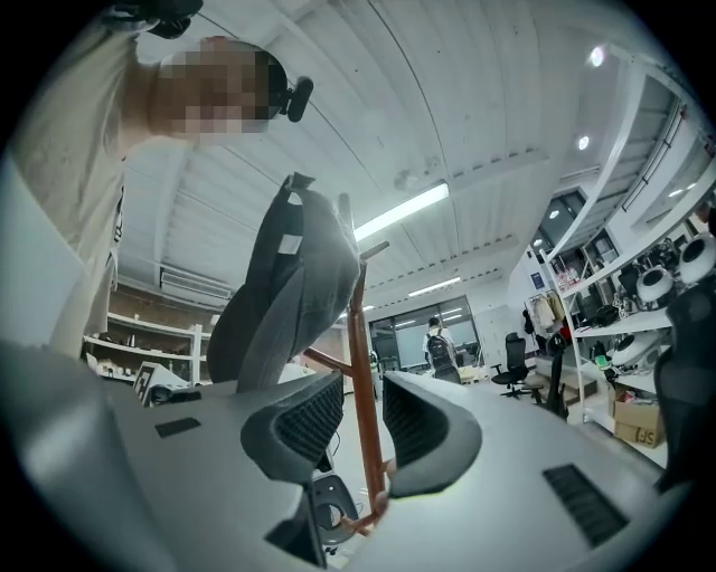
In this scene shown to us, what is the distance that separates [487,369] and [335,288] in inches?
196.06

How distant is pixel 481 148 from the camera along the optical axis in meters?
1.16

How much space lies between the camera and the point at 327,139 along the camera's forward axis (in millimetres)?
1087

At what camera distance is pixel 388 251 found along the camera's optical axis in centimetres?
272.1

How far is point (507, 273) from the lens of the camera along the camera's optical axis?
3.91m

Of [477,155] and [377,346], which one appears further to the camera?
[377,346]

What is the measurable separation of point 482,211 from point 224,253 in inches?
151.07

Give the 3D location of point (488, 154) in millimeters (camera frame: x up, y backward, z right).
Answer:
(1369, -1217, 1277)

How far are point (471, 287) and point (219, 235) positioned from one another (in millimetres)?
5797

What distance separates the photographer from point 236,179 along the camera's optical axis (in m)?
1.21

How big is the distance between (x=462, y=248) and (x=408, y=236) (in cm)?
128.1

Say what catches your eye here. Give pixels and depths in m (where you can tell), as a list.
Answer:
- cap (284, 292)
- coat stand (364, 391): 0.242 m

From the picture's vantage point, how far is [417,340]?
5128 millimetres

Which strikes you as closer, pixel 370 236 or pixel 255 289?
pixel 255 289

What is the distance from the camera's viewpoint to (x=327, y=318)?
0.485 feet

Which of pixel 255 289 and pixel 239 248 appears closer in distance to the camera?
pixel 255 289

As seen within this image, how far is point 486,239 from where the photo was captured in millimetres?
2669

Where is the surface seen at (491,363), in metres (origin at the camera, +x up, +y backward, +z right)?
(-1.910, -3.419, 3.206)
